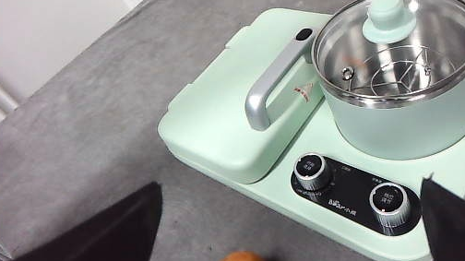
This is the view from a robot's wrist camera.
Operator: how far left-right is the steamer located at (408, 116) relative to the hand
In cm, please.
Robot: Right: 10.0 centimeters.
Operator: How far does the steamer located at (408, 116) lie from the point of view of this shot? In cm, please.
Robot: 35.5 centimeters.
Operator: Quick check: fingertips to the lid located at (396, 44), along the approach axis, how far? In cm, please.
Robot: 26.5 centimeters.
Operator: Identify whether the lid located at (396, 44) is left or right of the gripper in the image.
Robot: Right.
